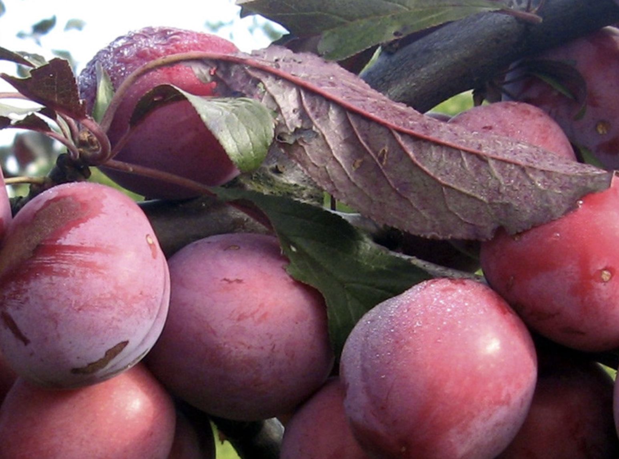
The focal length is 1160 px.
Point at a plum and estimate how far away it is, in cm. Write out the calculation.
Pixel: (241, 329)
Endpoints: (209, 236), (272, 416)
Span in the image = sqrt((272 - 209)**2 + (416 - 236)**2) = 191 px
Actual span ~ 4.2 cm
Distance = focal length * actual span / span in the image = 1160 * 4.2 / 191 = 25.5 cm
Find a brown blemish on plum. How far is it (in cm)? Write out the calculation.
Pixel: (101, 360)
Endpoints: (73, 374), (128, 343)
Span in the image = sqrt((128 - 73)**2 + (374 - 343)**2) = 63 px
Actual span ~ 1.3 cm
Distance = focal length * actual span / span in the image = 1160 * 1.3 / 63 = 23.9 cm
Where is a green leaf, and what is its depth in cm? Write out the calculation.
Pixel: (334, 259)
Endpoints: (217, 189), (386, 298)
Span in the image = sqrt((386 - 217)**2 + (298 - 189)**2) = 201 px
Actual span ~ 4.7 cm
Distance = focal length * actual span / span in the image = 1160 * 4.7 / 201 = 27.1 cm
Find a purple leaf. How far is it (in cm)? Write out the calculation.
Pixel: (406, 154)
Endpoints: (217, 74), (564, 213)
Span in the image = sqrt((564 - 217)**2 + (213 - 74)**2) = 374 px
Actual span ~ 8.3 cm
Distance = focal length * actual span / span in the image = 1160 * 8.3 / 374 = 25.7 cm
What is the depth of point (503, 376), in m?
0.232
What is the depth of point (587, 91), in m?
0.300
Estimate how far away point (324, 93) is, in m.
0.265
